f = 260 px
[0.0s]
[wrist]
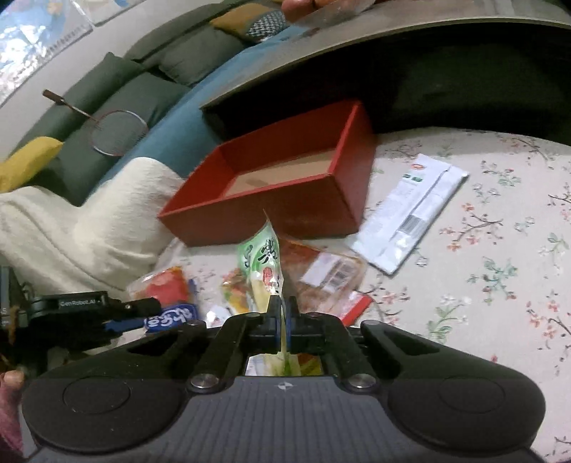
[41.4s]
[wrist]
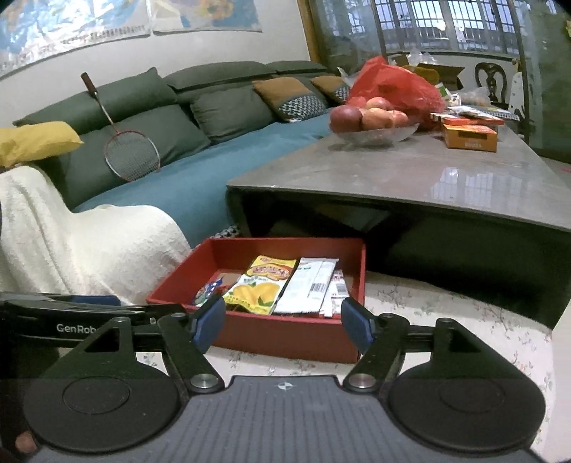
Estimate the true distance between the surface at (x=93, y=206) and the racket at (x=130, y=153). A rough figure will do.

approx. 12 inches

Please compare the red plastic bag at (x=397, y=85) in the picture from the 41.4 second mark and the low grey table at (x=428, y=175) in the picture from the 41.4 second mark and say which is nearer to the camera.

the low grey table

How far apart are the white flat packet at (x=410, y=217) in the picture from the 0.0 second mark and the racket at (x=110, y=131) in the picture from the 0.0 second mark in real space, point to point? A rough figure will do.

approx. 39 inches

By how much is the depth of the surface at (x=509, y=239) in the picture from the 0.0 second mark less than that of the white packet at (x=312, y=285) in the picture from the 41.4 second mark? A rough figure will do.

8 inches

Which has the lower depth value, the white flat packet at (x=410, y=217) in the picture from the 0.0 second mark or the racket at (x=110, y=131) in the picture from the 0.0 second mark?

the white flat packet

